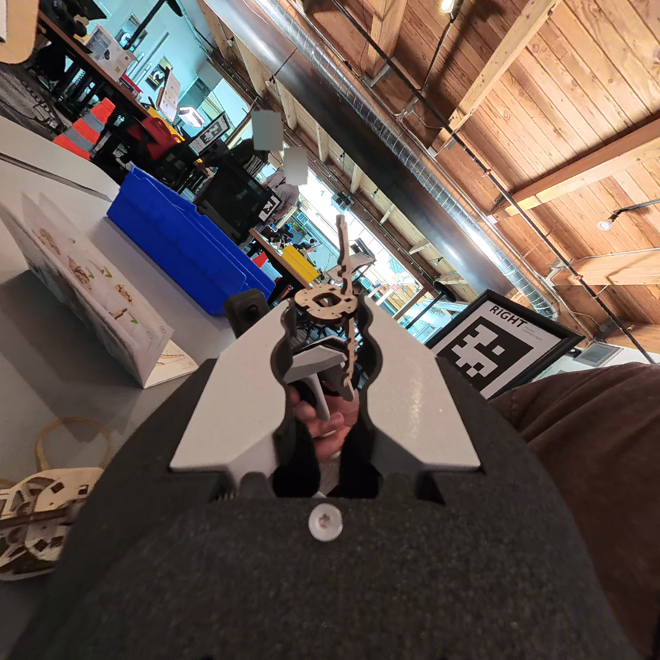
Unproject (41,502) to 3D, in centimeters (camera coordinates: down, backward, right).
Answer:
(7.4, -11.9, -12.4)

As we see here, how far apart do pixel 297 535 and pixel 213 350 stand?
1.360 ft

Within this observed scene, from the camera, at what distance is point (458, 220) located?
3697 mm

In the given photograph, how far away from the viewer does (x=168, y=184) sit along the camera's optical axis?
272.0 cm

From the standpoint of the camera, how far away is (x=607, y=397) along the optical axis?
309 millimetres

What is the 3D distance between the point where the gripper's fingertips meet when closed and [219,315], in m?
0.449

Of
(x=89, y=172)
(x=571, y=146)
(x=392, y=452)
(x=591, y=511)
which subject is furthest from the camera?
(x=571, y=146)

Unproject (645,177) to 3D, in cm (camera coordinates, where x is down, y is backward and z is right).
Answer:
(-134.3, -244.5, 278.4)

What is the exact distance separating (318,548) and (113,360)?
0.298m

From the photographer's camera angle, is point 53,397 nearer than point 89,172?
Yes

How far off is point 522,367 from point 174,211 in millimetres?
738

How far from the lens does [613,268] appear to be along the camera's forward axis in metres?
3.121

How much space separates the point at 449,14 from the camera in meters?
2.553

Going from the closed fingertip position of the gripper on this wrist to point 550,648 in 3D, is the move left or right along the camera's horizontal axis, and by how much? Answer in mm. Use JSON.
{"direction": "right", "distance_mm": 30}

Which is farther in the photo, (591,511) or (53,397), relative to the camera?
(591,511)

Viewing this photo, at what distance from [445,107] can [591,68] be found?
1604mm

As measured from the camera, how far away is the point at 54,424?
0.185 meters

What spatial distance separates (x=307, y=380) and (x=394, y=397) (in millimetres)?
145

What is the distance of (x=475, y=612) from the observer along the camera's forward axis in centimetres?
4.0

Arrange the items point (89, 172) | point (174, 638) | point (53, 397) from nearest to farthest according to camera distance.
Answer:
point (174, 638) → point (53, 397) → point (89, 172)

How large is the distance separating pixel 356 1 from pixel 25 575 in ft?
16.594

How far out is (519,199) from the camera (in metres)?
3.298

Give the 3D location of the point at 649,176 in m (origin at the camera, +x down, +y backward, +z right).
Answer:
(-1.341, -2.425, 2.795)

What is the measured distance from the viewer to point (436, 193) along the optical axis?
3.622 m

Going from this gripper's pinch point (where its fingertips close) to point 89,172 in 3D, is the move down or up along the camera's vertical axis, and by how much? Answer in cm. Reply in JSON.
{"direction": "up", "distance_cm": 33.0}

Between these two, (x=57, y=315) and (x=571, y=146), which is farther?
(x=571, y=146)

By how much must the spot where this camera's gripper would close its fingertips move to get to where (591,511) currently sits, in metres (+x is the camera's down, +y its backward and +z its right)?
(0.176, -0.095, 0.234)
